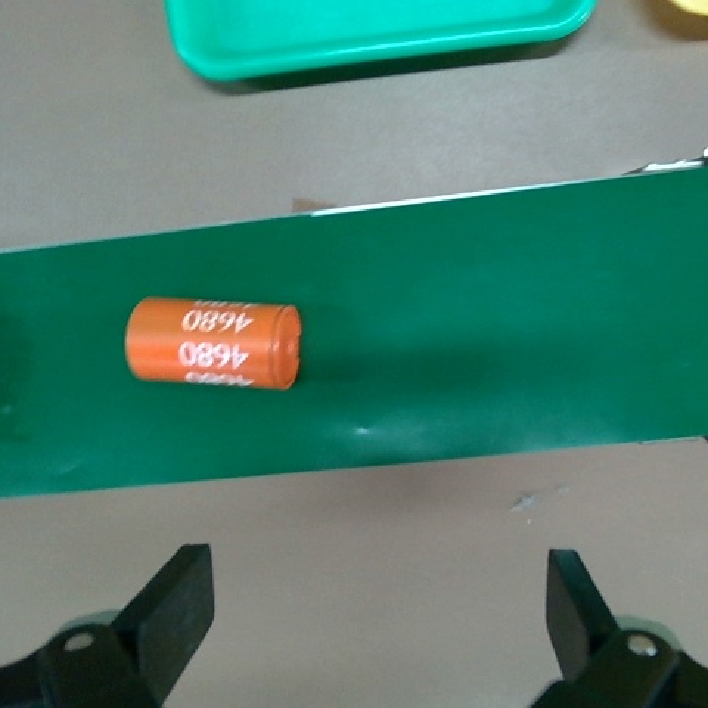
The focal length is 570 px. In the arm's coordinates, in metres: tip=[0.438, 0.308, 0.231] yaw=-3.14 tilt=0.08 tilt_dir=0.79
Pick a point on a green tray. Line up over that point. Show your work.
Green tray: at (227, 40)
Going straight down, the gripper lands at: (417, 409)
Offset right in the image ≈ -0.121 m
Offset up in the image ≈ 0.223 m
Image right, in the arm's axes = (cos(yaw), sin(yaw)) = (cos(-3.14), sin(-3.14)) = (-1.000, -0.002)
Image up, in the arm's axes = (-sin(yaw), cos(yaw)) = (0.002, -1.000)
Move = offset right × image right + offset up × image up = -0.121 × (-1.000, -0.002) + 0.223 × (0.002, -1.000) = (0.121, -0.223) m
Goal = tip + move = (0.438, 0.308) + (0.121, -0.223) = (0.559, 0.085) m
Distance to move = √(0.121² + (-0.223)²) = 0.254 m
Lined up already (within 0.02 m)? 0.254 ≥ 0.02, so no
